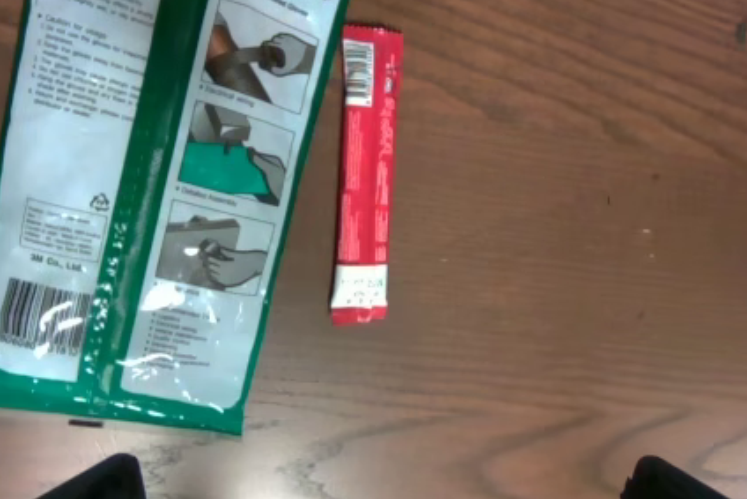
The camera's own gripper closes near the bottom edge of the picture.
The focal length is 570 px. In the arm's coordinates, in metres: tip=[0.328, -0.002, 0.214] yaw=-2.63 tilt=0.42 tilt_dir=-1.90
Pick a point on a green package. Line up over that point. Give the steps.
Green package: at (170, 78)
Going straight down, the gripper lands at: (248, 280)
Offset right in the picture ≈ -0.032 m
Offset up in the picture ≈ 0.096 m
Picture right, in the arm's axes = (cos(yaw), sin(yaw)) = (cos(-2.63), sin(-2.63)) = (-0.872, -0.490)
Picture up, in the arm's axes = (-sin(yaw), cos(yaw)) = (0.490, -0.872)
Move = offset right × picture right + offset up × picture up = -0.032 × (-0.872, -0.490) + 0.096 × (0.490, -0.872) = (0.075, -0.068) m
Target = tip + move = (0.328, -0.002) + (0.075, -0.068) = (0.403, -0.070) m
Length of the move = √(0.075² + (-0.068)²) = 0.101 m
Lined up already (within 0.02 m)? 0.101 ≥ 0.02, so no
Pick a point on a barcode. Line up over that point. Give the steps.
Barcode: at (44, 311)
Going straight down, the gripper lands at: (248, 280)
Offset right in the picture ≈ -0.093 m
Offset up in the picture ≈ -0.010 m
Picture right, in the arm's axes = (cos(yaw), sin(yaw)) = (cos(-2.63), sin(-2.63)) = (-0.872, -0.490)
Picture up, in the arm's axes = (-sin(yaw), cos(yaw)) = (0.490, -0.872)
Move = offset right × picture right + offset up × picture up = -0.093 × (-0.872, -0.490) + (-0.010) × (0.490, -0.872) = (0.076, 0.054) m
Target = tip + move = (0.328, -0.002) + (0.076, 0.054) = (0.404, 0.052) m
Length of the move = √(0.076² + 0.054²) = 0.093 m
Lined up already (within 0.02 m)? 0.093 ≥ 0.02, so no
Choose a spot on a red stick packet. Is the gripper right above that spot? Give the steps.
Red stick packet: at (372, 43)
Going straight down, the gripper lands at: (248, 280)
Offset right in the picture ≈ 0.067 m
Offset up in the picture ≈ 0.119 m
Picture right, in the arm's axes = (cos(yaw), sin(yaw)) = (cos(-2.63), sin(-2.63)) = (-0.872, -0.490)
Picture up, in the arm's axes = (-sin(yaw), cos(yaw)) = (0.490, -0.872)
Move = offset right × picture right + offset up × picture up = 0.067 × (-0.872, -0.490) + 0.119 × (0.490, -0.872) = (0.000, -0.137) m
Target = tip + move = (0.328, -0.002) + (0.000, -0.137) = (0.328, -0.139) m
Length of the move = √(0.000² + (-0.137)²) = 0.137 m
Lined up (within 0.02 m)? 0.137 ≥ 0.02, so no
